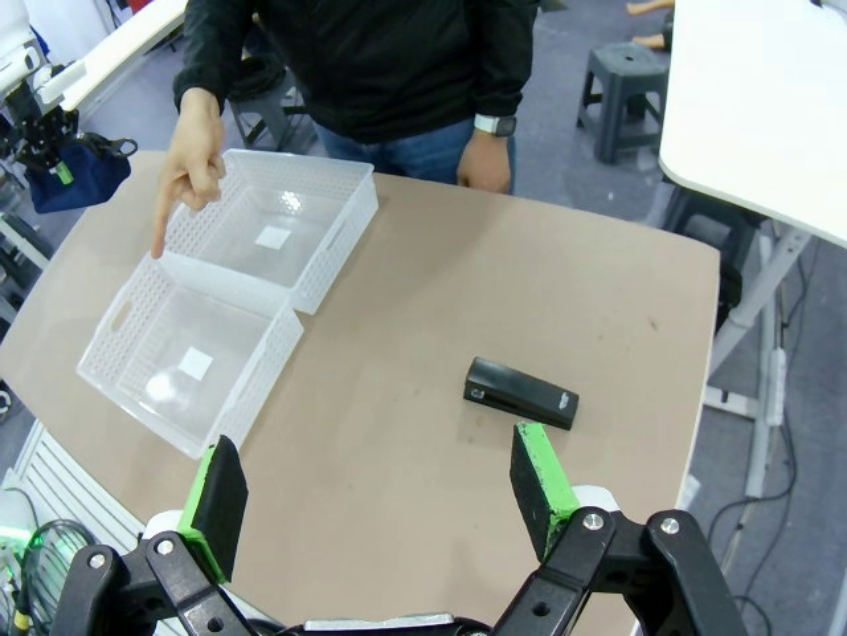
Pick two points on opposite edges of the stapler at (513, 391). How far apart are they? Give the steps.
Physical size ≈ 11.3 cm
Edges: (466, 376), (575, 411)
Size in the image = √((575 − 466)² + (411 − 376)²) = 114 px
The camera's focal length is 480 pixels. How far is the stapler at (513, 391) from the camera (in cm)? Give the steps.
Distance = focal length × physical size / size in the image = 480 × 11.3 / 114 = 47.6 cm
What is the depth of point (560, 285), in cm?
55.4
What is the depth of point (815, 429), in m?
1.148
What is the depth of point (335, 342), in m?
0.575
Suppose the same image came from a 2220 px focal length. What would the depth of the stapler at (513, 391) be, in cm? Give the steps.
Distance = focal length × physical size / size in the image = 2220 × 11.3 / 114 = 220.1 cm
